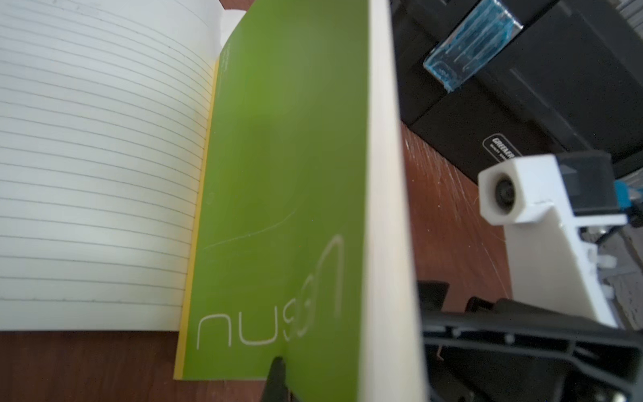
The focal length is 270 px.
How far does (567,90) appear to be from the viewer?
0.296m

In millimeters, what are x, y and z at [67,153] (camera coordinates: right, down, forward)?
(-140, -25, 135)

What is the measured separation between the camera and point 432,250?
29.1 cm

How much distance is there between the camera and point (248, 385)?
0.466ft

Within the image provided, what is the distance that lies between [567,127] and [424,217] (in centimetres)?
16.8

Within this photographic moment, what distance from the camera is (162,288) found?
0.446ft

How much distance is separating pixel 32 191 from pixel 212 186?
88mm

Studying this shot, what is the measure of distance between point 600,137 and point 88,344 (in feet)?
1.515

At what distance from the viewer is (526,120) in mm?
317

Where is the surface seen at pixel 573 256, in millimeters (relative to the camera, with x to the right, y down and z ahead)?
(111, 24, 135)

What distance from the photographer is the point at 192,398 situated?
4.95 inches

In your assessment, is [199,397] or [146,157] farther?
[146,157]

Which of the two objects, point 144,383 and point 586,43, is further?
point 586,43

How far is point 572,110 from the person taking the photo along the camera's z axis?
307 millimetres

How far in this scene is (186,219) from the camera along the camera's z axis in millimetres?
157

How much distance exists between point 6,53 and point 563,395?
30.4cm

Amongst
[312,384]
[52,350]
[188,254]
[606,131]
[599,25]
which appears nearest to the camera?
[312,384]

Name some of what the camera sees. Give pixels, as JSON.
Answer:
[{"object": "green cover", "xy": [286, 171]}]
